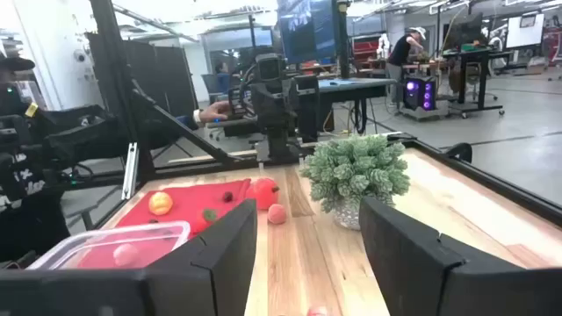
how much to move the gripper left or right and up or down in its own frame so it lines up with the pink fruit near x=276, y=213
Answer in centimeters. 2.0 centimeters to the left, 19.8 centimeters down
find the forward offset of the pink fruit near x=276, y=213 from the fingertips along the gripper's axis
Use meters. About 0.320 meters
